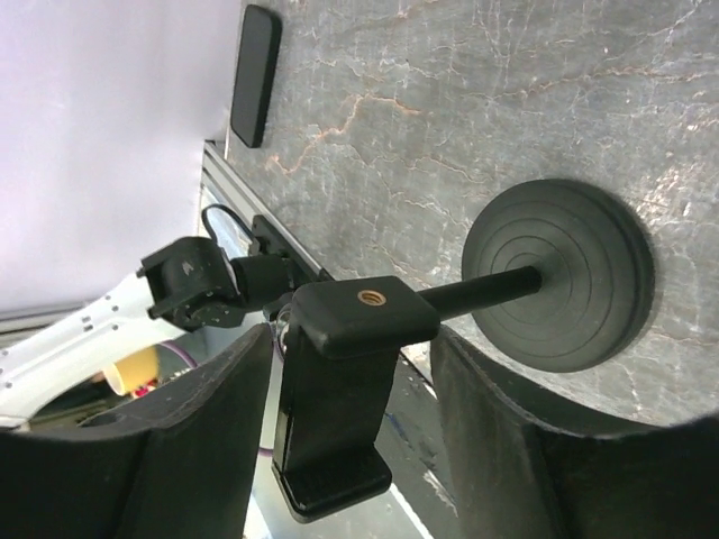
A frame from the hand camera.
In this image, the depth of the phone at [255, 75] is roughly 504 millimeters.
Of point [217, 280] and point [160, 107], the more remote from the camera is point [160, 107].
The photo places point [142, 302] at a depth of 408 millimeters.
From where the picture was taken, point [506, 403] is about 80 millimeters away.
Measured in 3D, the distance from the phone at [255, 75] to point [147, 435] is 515 millimeters.
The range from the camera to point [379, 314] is 120 millimeters.
